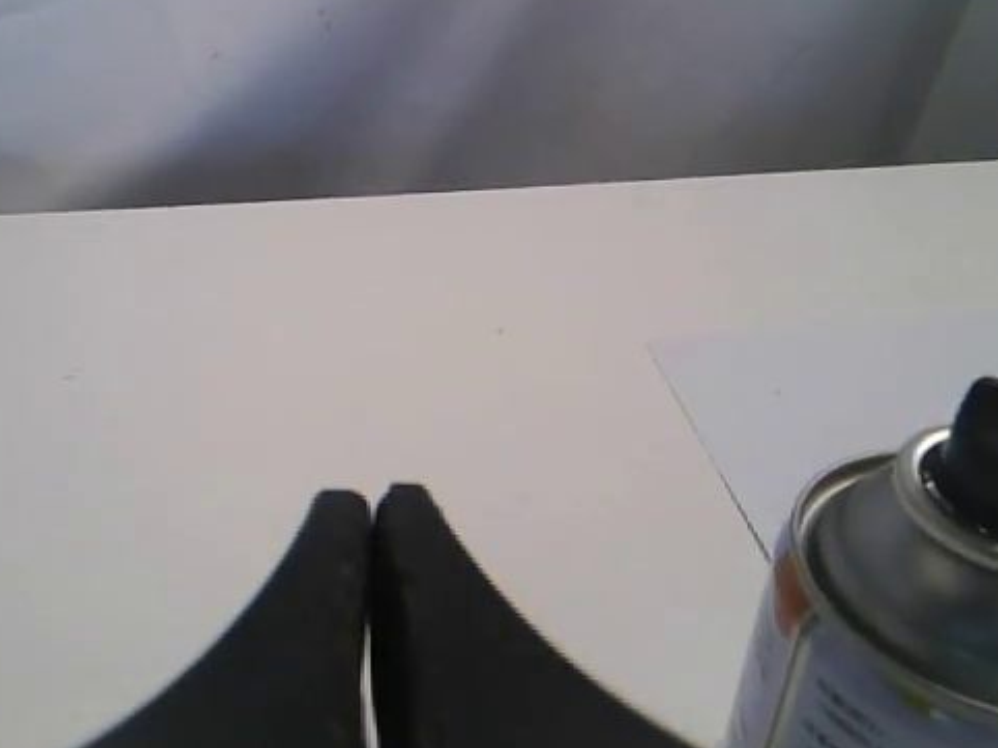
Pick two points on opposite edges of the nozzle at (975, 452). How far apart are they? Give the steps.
True span ≈ 2.2 cm
Edge pixels: (975, 382), (975, 531)
Span in the image = 531 - 382 = 149 px
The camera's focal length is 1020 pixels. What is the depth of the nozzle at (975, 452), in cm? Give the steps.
Distance = focal length * true span / span in the image = 1020 * 2.2 / 149 = 15.1 cm
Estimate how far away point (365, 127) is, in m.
0.717
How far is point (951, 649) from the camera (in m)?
0.152
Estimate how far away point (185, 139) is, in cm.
70.2
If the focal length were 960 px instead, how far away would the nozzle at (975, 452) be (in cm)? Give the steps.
Distance = focal length * true span / span in the image = 960 * 2.2 / 149 = 14.2 cm
